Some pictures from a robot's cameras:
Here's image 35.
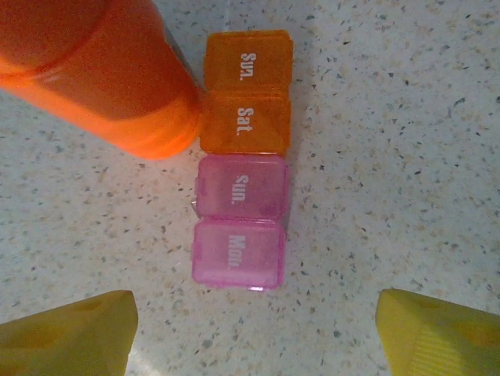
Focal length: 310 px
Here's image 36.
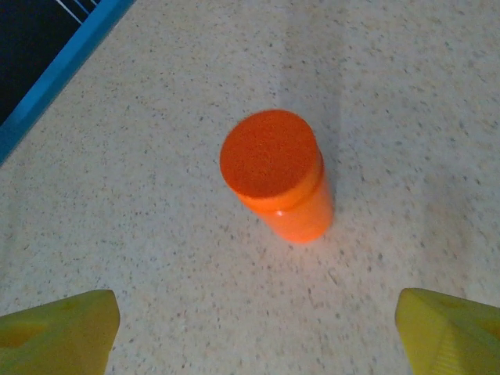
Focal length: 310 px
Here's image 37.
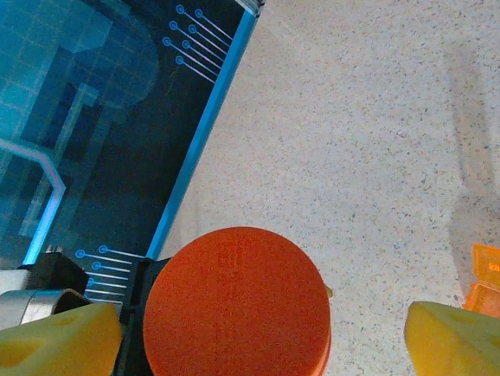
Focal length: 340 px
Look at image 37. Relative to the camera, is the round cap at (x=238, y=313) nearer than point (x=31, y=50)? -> yes
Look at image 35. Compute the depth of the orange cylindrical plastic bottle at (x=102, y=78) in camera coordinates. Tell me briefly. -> Looks like 3.3 in.
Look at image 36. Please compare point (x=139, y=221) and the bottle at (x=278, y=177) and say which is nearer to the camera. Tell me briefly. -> The bottle at (x=278, y=177) is closest.
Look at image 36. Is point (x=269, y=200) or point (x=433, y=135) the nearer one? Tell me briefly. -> That would be point (x=269, y=200).
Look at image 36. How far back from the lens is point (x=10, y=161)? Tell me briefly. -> Roughly 15.6 in.
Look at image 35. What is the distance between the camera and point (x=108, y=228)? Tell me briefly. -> Maybe 6.4 in.
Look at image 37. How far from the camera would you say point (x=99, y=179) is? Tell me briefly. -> It's roughly 26.8 in from the lens.
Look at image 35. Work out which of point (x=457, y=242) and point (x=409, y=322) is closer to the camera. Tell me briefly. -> point (x=409, y=322)
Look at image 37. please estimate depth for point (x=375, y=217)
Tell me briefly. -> Maybe 14.8 in.
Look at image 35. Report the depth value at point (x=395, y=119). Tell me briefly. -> Around 5.9 in.
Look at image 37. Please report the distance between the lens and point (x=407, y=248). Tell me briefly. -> It's about 13.3 in away.
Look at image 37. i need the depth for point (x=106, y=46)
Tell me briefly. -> Roughly 25.3 in.
